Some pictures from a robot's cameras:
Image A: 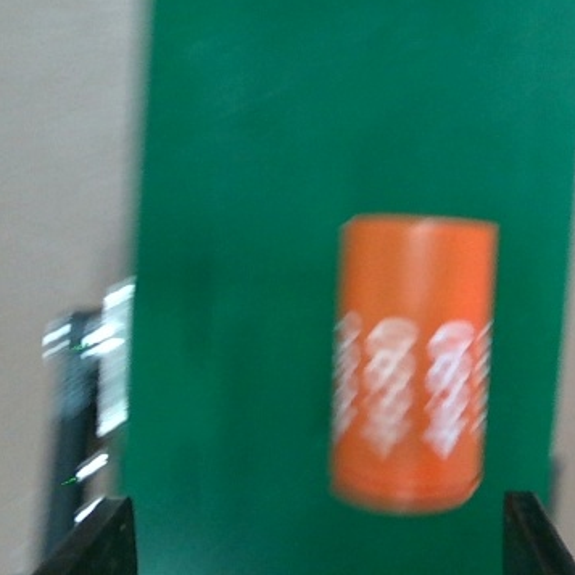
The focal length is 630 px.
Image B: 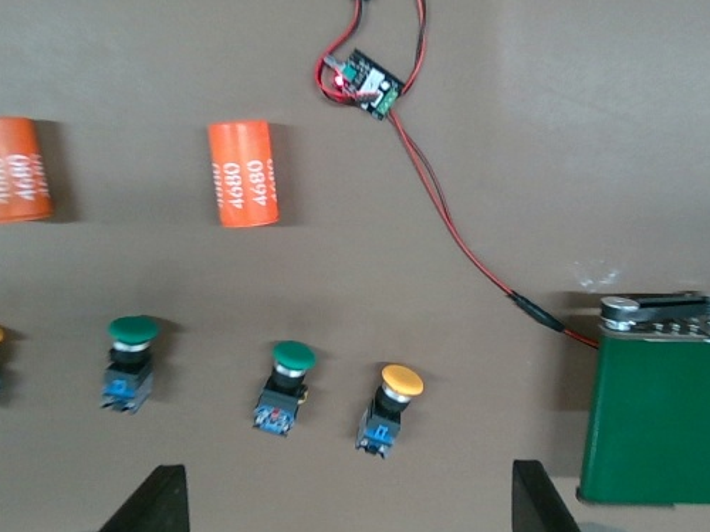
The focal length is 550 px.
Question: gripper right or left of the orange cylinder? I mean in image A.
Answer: left

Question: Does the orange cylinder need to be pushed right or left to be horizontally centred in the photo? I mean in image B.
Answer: right

